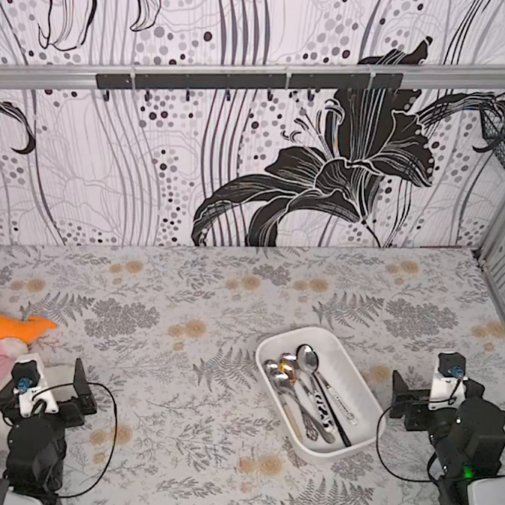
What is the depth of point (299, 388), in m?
1.01
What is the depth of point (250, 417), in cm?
98.1
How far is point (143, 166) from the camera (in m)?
1.11
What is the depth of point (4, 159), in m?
1.08
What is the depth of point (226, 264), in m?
1.22
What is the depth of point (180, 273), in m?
1.20
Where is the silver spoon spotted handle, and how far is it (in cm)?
(321, 410), 95.8 cm
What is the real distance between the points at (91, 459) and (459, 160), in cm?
91.4
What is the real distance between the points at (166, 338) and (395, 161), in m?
0.58
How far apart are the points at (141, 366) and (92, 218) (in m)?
0.37
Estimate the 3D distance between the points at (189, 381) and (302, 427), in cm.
22.3
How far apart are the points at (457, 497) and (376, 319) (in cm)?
46.5
